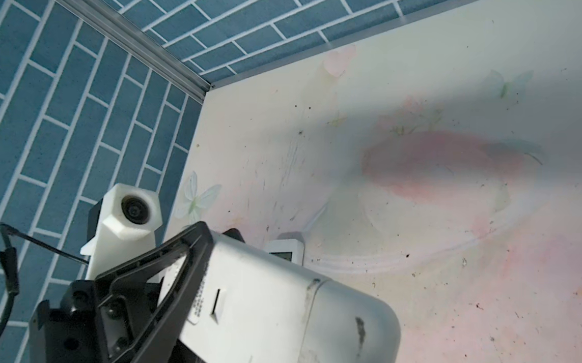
How far from the camera would you say the spot at column 49, row 35 is, in centimeters? Number only.
57.0
I want to know how far the spot at column 42, row 207 is from the camera. Use centimeters. Number only.
54.1
camera to the spot at column 64, row 16 distance pls
Use centimeters. Number only.
58.8
Which is closer to where the photo was taken from, the spot at column 171, row 25 or the spot at column 486, row 54?
spot at column 486, row 54
Estimate the distance that separates the spot at column 49, row 35 and the spot at column 64, row 16. Use centimeters. Number only.
4.1
